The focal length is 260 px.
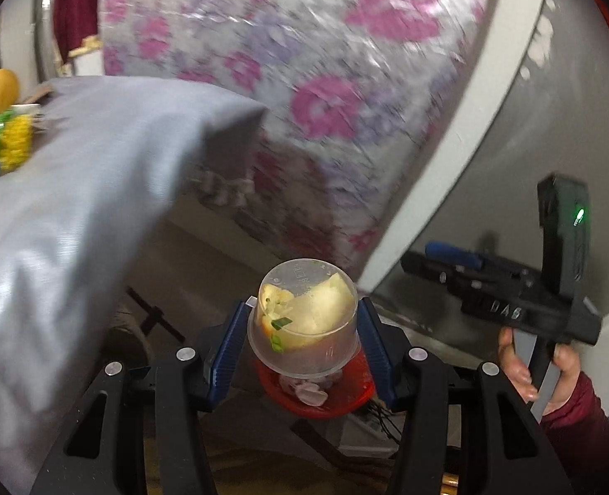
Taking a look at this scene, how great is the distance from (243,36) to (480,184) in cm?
44.3

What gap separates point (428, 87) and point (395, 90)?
41 mm

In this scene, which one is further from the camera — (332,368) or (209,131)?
(209,131)

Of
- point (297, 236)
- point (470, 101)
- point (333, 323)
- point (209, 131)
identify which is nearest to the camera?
point (333, 323)

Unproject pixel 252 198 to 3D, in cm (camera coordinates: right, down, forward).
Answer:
(-10.6, -10.1, 51.2)

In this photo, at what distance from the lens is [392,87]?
247mm

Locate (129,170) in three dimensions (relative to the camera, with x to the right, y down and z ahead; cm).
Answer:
(-10.4, -4.5, 12.1)

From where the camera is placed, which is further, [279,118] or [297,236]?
[297,236]

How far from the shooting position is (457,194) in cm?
37.8

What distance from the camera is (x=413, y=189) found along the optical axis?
41.0cm

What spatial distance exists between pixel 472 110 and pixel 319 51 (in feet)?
0.745

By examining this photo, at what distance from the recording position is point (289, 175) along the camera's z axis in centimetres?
42.5

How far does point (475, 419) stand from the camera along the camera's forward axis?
0.159 feet

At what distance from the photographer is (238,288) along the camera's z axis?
95.9 centimetres

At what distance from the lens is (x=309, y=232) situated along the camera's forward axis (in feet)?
1.566

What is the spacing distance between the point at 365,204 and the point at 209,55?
367mm

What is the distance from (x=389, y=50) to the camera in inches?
8.43
